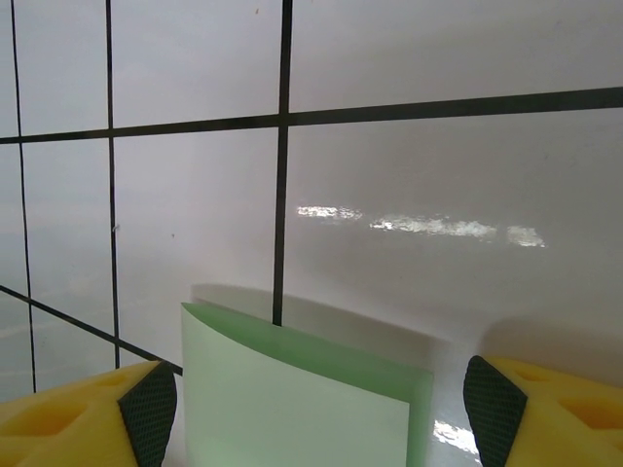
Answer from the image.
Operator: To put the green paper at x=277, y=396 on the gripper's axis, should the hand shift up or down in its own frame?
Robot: Down.
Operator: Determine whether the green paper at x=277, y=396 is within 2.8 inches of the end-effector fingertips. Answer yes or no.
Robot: Yes.
